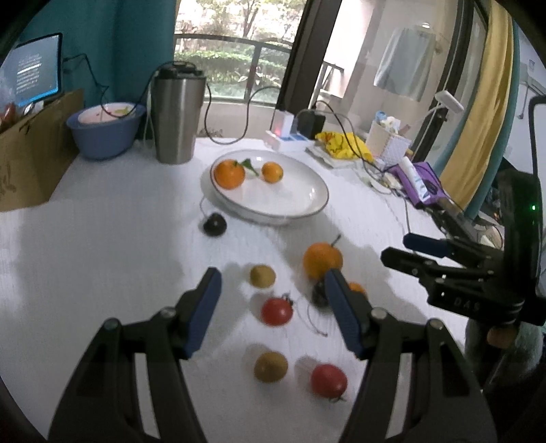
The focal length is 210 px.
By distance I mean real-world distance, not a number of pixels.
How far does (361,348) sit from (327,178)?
0.38 meters

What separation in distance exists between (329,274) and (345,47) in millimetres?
751

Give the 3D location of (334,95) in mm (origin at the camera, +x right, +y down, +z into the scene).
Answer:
(238, -467, 656)

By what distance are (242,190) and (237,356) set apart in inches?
8.66

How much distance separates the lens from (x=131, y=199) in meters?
0.24

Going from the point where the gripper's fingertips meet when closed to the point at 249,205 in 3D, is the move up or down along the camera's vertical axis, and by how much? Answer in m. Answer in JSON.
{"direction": "up", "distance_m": 0.054}

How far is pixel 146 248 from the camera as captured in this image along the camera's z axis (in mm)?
193

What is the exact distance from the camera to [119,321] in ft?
0.21

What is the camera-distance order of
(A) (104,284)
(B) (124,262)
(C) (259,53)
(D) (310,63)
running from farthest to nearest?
1. (C) (259,53)
2. (D) (310,63)
3. (B) (124,262)
4. (A) (104,284)

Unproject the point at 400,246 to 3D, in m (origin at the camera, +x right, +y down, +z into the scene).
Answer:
(0.214, 0.043, 0.297)

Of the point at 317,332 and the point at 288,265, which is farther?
the point at 288,265

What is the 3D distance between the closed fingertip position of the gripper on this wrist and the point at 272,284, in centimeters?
8.0

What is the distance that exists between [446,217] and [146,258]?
0.58 metres

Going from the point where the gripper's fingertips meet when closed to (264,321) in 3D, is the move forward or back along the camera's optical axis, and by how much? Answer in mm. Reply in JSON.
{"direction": "forward", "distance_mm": 34}

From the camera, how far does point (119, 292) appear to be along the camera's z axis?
148 millimetres

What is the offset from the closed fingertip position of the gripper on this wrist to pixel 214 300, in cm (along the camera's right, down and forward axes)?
(-3.0, 0.8, -2.8)

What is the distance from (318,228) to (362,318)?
21.7 centimetres

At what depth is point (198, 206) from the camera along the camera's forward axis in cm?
26.2

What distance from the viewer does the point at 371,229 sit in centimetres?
31.3

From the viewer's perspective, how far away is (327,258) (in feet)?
0.66

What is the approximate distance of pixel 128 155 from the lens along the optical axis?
1.015 ft

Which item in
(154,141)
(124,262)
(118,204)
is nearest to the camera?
(124,262)

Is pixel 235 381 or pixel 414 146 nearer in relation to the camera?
pixel 235 381

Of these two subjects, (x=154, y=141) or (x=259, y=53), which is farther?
(x=259, y=53)

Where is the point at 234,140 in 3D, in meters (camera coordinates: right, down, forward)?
(-0.083, -0.181, 0.444)

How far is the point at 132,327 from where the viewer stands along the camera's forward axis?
0.07 metres

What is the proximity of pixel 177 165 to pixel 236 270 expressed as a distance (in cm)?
22.3
